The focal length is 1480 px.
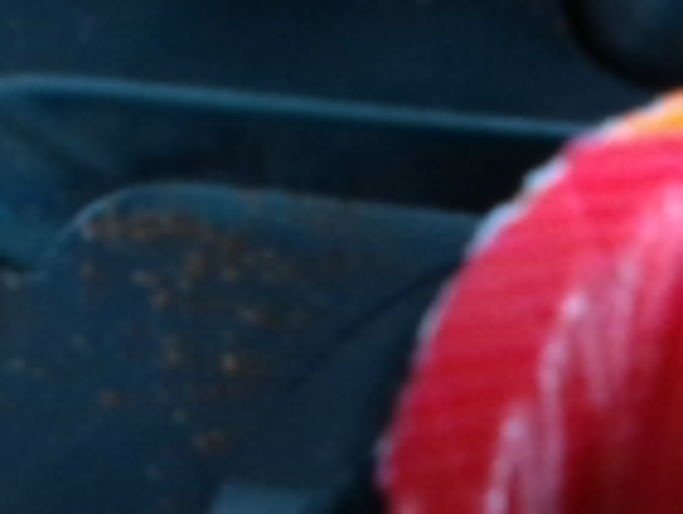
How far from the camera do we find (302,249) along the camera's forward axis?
92mm

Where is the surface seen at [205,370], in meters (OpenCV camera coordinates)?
(-0.008, 0.007, 0.090)

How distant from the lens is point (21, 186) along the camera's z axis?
0.307 feet

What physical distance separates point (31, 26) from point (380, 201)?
0.02 m

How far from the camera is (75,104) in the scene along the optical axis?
0.09 meters

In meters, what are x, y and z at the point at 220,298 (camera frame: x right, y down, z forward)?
(-0.007, 0.003, 0.092)

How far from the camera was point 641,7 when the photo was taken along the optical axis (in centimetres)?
8.5

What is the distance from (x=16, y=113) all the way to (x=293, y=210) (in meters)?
0.02

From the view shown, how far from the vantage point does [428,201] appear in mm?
93

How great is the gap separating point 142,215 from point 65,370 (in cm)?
1.1

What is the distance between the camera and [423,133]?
88mm

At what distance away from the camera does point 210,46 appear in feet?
0.29

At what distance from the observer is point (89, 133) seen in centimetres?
9.2

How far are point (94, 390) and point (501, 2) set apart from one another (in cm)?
3.4

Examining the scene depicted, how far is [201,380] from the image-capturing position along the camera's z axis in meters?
0.09

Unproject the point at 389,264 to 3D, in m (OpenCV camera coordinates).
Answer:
(0.003, 0.000, 0.092)
